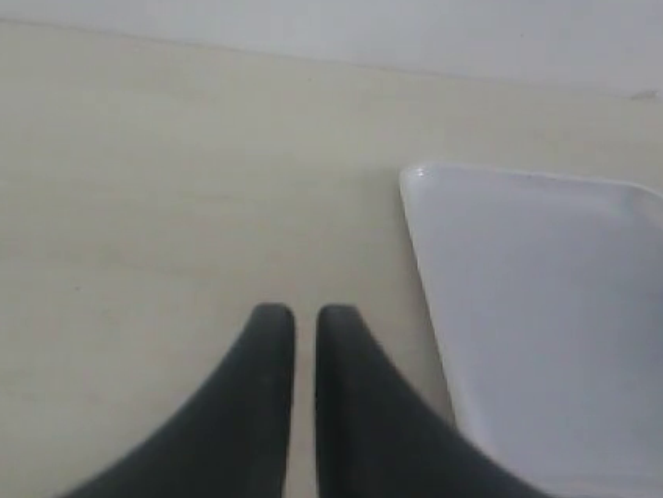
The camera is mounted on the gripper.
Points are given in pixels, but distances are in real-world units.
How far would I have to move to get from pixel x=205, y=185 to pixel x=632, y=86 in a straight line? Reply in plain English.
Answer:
About 0.452 metres apart.
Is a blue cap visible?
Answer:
No.
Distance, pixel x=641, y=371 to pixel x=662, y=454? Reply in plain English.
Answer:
The distance is about 0.055 metres.
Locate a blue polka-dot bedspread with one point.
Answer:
No blue polka-dot bedspread in view, so I can't say.
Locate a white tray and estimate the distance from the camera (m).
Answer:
x=587, y=310, 0.460 metres
